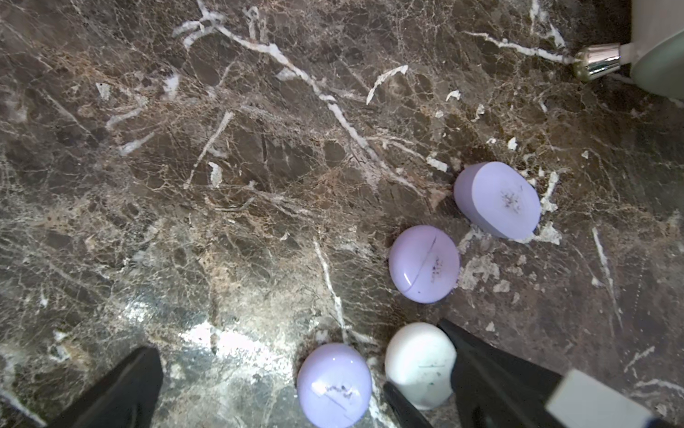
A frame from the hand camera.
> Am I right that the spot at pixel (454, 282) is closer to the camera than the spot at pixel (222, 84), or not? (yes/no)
no
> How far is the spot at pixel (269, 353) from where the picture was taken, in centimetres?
21.1 cm
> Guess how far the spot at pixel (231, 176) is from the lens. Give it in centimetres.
19.6 cm
